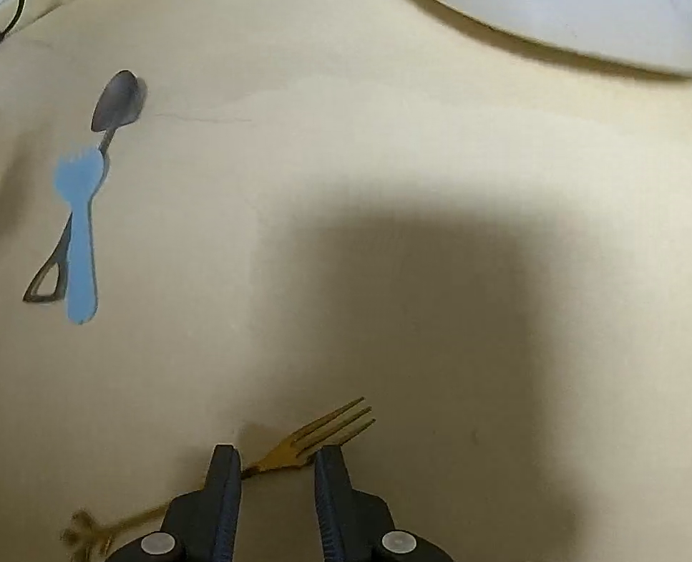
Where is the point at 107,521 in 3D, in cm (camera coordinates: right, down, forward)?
(-7.8, 7.9, 11.5)

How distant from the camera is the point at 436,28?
0.222 meters

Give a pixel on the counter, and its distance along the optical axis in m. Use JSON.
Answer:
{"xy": [495, 291], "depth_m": 0.144}

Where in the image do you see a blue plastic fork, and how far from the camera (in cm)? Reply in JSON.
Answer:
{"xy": [80, 241], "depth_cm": 17.2}

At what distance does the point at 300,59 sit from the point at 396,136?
0.080 meters

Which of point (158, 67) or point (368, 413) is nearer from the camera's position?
point (368, 413)

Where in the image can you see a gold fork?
[309,438]

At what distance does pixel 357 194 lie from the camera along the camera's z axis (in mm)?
166

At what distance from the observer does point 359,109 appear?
190 mm

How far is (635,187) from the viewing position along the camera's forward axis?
16.3 centimetres

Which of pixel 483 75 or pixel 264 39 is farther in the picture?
pixel 264 39

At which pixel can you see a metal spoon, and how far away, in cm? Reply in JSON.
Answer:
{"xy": [119, 102], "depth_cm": 22.1}

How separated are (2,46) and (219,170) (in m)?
0.428

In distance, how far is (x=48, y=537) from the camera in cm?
11.2

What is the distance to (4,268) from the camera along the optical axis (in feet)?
0.565

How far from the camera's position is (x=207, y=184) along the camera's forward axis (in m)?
0.177

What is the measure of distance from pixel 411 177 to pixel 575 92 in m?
0.115

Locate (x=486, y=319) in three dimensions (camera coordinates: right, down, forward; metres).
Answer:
(0.047, 0.012, 0.140)

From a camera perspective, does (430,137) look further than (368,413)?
Yes

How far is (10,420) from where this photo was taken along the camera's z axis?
0.134 metres

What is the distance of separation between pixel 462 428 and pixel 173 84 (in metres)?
0.225
